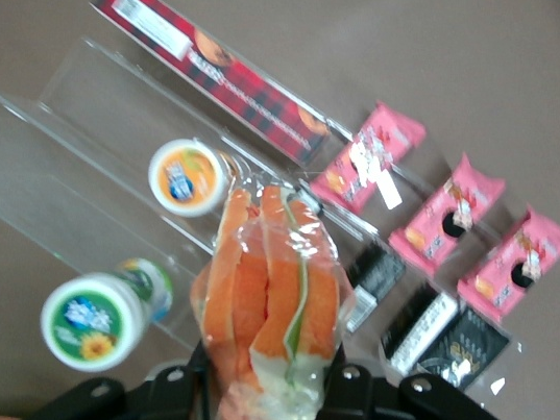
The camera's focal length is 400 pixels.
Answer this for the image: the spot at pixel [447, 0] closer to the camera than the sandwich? no
